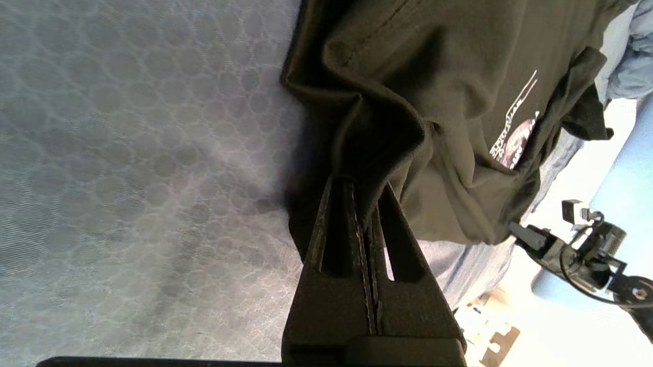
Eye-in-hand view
the spot at pixel x=529, y=36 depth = 28.3 cm
the spot at pixel x=85, y=62 camera depth = 7.1 cm
est. distance the spot at pixel x=460, y=142 to the black cloth at pixel x=459, y=76 = 5.7 cm
d(the spot at pixel x=377, y=192, the spot at pixel x=628, y=208) = 131.6 cm
front-most of the black cloth at pixel x=459, y=76, the spot at pixel x=99, y=281 = The spot at pixel x=99, y=281
